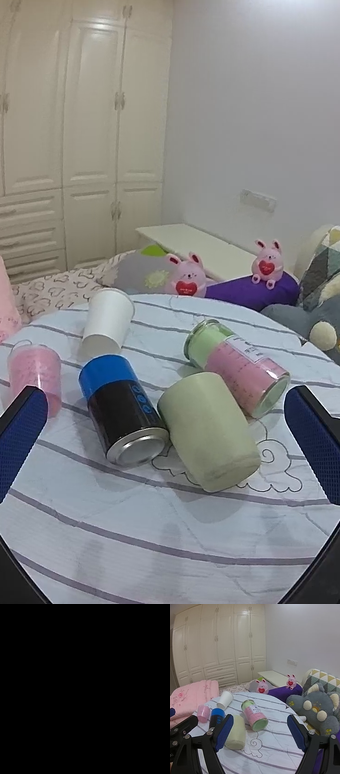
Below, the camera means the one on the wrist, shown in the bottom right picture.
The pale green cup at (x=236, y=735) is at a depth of 8 inches.
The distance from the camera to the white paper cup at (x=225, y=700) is 16 inches.
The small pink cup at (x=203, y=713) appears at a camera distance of 13 inches.
